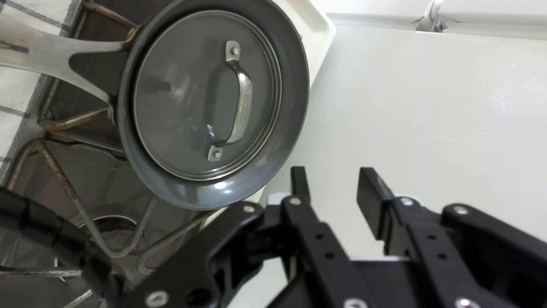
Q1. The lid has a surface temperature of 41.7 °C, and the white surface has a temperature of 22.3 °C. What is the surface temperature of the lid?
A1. The surface temperature of the lid is 41.7 °C.

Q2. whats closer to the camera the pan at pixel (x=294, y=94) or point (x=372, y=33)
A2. the pan at pixel (x=294, y=94)

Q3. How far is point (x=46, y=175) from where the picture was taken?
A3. approximately 28.2 centimetres

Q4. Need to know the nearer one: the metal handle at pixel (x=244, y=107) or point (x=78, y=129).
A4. point (x=78, y=129)

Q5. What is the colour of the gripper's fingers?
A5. Black.

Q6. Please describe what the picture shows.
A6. The picture shows a grey pan with a lid resting over a stove beside a white surface, with a black robotic gripper in the foreground.

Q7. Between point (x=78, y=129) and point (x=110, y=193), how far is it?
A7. approximately 8.5 centimetres

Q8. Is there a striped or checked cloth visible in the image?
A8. Yes, there is.

